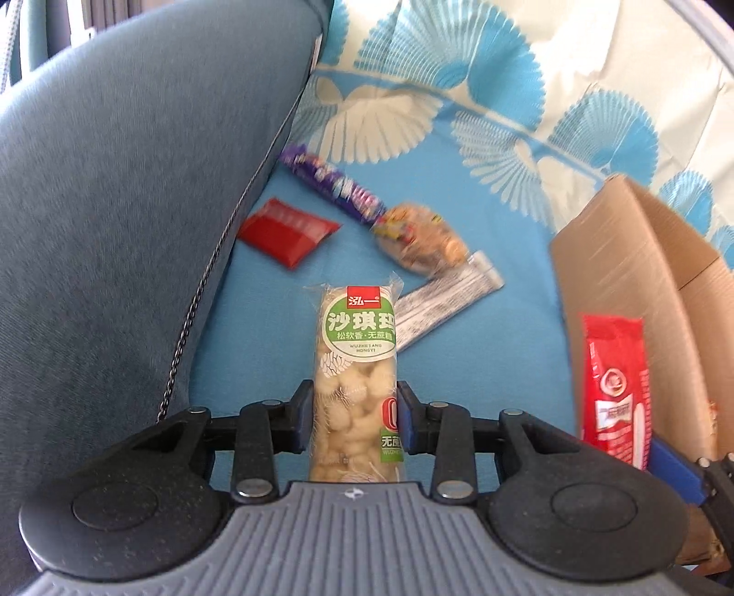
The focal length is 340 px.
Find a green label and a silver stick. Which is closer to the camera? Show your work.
Green label: at (358, 336), depth ≈ 15.1 cm
Silver stick: at (447, 298), depth ≈ 27.4 cm
Depths: 15.1 < 27.4
Answer: green label
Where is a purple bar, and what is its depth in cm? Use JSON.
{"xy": [332, 183], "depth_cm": 29.1}
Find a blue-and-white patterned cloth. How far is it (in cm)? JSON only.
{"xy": [458, 114], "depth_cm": 38.4}
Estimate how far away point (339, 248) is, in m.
0.286
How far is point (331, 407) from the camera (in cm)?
13.5
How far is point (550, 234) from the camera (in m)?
0.362
